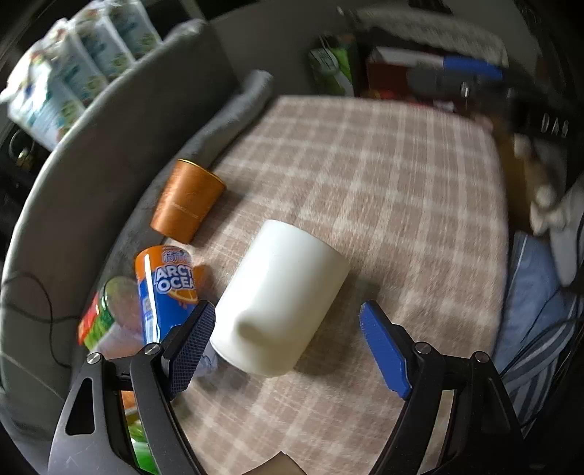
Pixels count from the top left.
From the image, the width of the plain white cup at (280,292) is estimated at 0.07 metres.
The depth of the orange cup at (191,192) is 0.22 metres.
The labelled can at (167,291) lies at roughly 0.17 metres from the camera.
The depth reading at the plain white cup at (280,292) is 0.13 metres.
